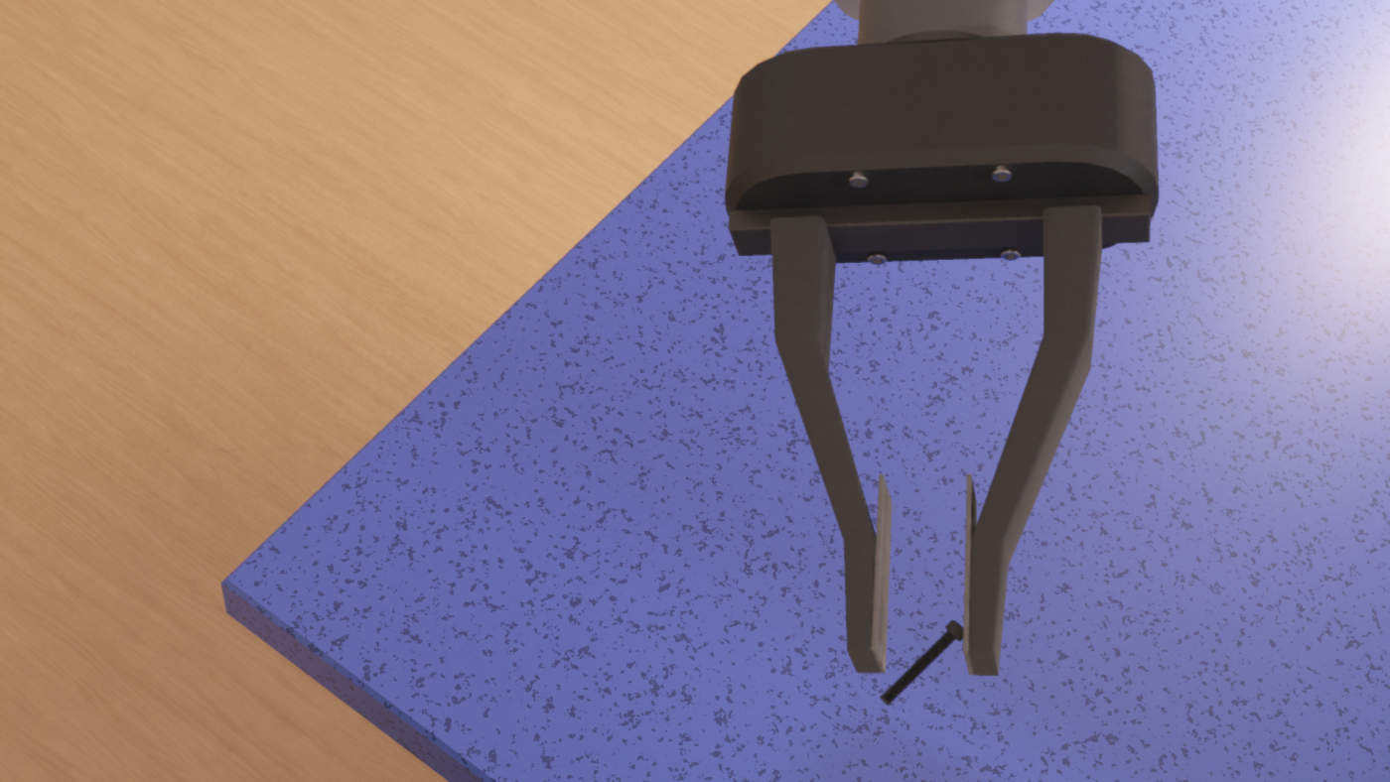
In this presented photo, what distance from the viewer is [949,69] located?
0.428 meters

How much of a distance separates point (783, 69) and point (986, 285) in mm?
418

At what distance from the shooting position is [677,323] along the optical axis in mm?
804

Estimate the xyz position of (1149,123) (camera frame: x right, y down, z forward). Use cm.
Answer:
(10.9, -6.4, 42.6)

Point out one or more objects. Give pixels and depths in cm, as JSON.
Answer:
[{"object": "bolt", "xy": [923, 661], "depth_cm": 39.0}]

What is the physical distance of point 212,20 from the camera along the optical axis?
6.570 feet

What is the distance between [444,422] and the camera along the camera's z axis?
29.83 inches

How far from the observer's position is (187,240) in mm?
1821

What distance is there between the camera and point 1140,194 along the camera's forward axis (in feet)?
1.389

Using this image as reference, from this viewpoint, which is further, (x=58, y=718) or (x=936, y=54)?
(x=58, y=718)

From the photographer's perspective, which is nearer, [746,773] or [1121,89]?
[1121,89]

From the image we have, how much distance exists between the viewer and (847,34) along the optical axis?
0.927 meters

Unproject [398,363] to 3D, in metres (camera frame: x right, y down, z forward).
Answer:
(-0.295, -0.027, 1.766)

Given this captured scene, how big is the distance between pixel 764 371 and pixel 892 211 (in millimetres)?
361

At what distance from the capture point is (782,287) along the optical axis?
42.8 cm

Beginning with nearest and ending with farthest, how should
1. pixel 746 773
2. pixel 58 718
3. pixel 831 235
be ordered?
pixel 831 235 → pixel 746 773 → pixel 58 718

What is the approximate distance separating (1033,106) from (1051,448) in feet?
0.265

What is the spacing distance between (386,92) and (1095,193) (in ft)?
5.360
